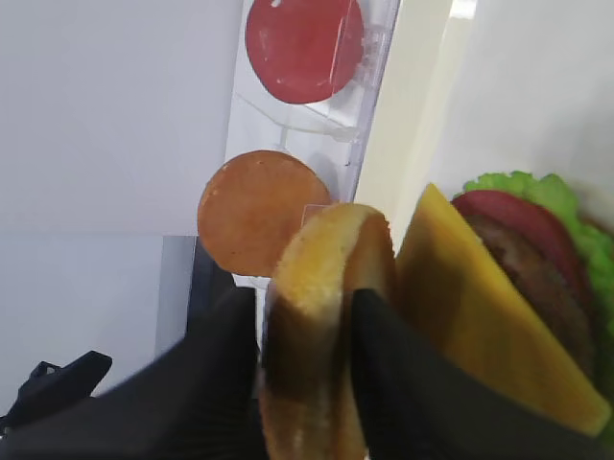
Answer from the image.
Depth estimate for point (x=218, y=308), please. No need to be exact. approximately 10 cm
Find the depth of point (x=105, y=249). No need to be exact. approximately 125 cm
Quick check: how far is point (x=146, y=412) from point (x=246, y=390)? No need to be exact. approximately 5 cm
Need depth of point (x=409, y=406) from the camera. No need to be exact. approximately 7 cm
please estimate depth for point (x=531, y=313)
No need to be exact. approximately 12 cm
